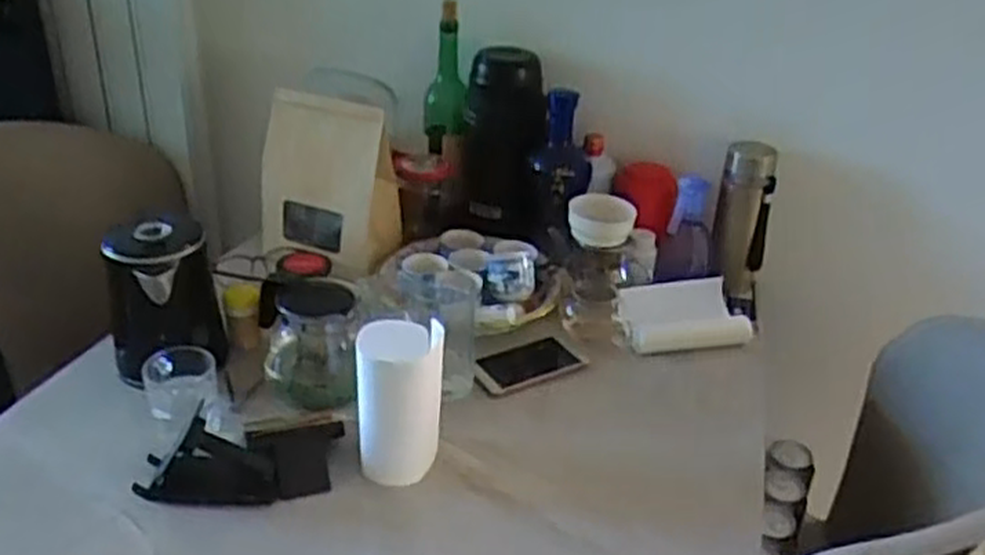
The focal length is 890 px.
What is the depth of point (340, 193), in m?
1.20
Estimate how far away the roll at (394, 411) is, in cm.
88.9
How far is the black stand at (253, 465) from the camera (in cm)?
86.7
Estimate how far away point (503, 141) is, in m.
1.21
